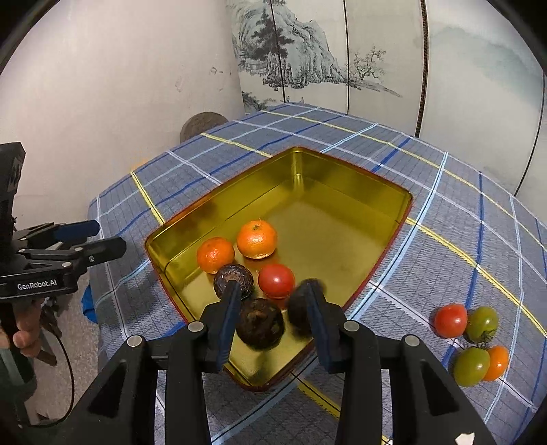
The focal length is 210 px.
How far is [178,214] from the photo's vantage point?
0.20m

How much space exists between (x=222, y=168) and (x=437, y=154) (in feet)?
1.55

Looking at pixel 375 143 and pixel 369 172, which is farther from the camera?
pixel 375 143

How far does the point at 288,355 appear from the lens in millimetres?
146

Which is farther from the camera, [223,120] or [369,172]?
[223,120]

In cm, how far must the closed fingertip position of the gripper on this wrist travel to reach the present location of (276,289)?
3.6

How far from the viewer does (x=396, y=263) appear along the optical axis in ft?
0.62

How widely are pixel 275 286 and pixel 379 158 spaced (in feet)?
1.03

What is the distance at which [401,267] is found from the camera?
0.18 metres

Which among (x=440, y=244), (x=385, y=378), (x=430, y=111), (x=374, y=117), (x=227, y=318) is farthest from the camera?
(x=374, y=117)

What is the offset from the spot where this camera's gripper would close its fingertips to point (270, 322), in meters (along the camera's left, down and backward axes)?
(0.002, 0.030, -0.015)

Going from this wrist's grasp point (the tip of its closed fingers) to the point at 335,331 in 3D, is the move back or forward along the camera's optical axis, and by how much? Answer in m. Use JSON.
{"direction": "back", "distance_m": 0.057}

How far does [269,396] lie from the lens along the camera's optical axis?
0.407ft

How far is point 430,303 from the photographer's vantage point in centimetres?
15.2

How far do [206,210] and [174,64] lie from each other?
1631mm

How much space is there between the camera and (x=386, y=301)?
0.16 meters

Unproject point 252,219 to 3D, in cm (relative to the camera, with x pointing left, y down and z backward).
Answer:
(2.4, -1.5, -25.3)

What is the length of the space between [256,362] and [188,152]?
0.45m

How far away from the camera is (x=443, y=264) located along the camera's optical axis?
176mm

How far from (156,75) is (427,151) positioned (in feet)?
5.51

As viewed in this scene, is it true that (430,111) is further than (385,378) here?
Yes

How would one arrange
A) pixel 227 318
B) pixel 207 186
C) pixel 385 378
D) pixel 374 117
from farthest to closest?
1. pixel 374 117
2. pixel 207 186
3. pixel 385 378
4. pixel 227 318

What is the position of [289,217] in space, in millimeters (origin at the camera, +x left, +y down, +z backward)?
(-22, -17, -249)

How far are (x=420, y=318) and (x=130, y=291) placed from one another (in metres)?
0.31

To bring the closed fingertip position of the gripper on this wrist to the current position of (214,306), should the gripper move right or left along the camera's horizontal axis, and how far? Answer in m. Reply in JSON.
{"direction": "left", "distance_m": 0.028}

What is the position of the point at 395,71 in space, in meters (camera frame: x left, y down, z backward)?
(-0.507, -0.657, -0.553)

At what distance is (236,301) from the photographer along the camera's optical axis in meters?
0.10
